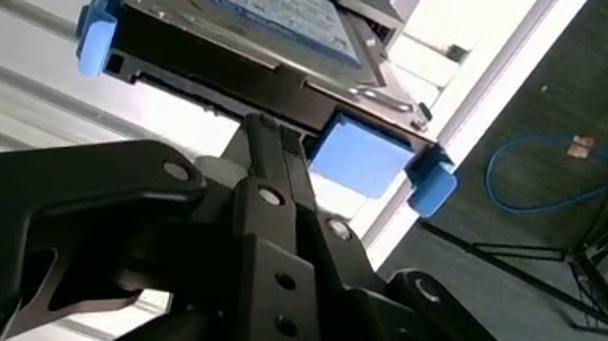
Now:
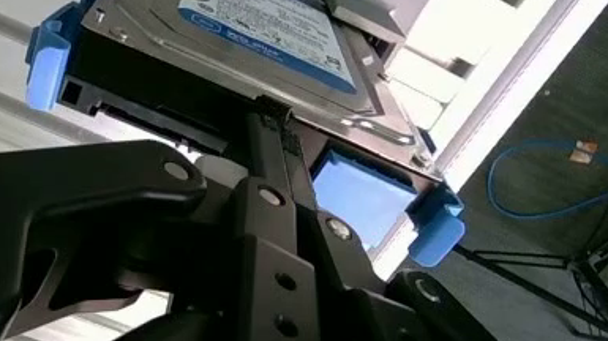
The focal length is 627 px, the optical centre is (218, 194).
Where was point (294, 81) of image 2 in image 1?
[306, 56]
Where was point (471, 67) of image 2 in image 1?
[466, 53]
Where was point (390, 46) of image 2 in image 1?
[391, 32]
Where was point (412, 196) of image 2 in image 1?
[411, 154]
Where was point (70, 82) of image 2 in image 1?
[114, 54]
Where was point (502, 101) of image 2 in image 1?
[495, 85]
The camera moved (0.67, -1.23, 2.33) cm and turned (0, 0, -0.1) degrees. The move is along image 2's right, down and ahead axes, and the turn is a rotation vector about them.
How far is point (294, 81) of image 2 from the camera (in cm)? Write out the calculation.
Same point in image 1: (306, 56)
Lens distortion: small
Without the rotation = (306, 56) rotated by (0, 0, 0.1) degrees = (306, 56)
Disparity in y = 56 - 81 = -25 px
Pixels from centre = 56 - 194 = -138 px
Depth = (focal length * move down - pixels from centre * move ahead) / disparity = (627 * (-1.23) - (-138) * 2.33) / (-25) = (-771.21 - (-321.54)) / (-25) = -449.67 / (-25) = 18.0 cm
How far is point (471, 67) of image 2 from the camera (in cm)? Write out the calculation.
Same point in image 1: (466, 53)
Lens distortion: small
Without the rotation = (466, 53) rotated by (0, 0, 0.1) degrees = (466, 53)
Disparity in y = 53 - 67 = -14 px
Pixels from centre = 53 - 194 = -141 px
Depth = (focal length * move down - pixels from centre * move ahead) / disparity = (627 * (-1.23) - (-141) * 2.33) / (-14) = (-771.21 - (-328.53)) / (-14) = -442.68 / (-14) = 31.6 cm
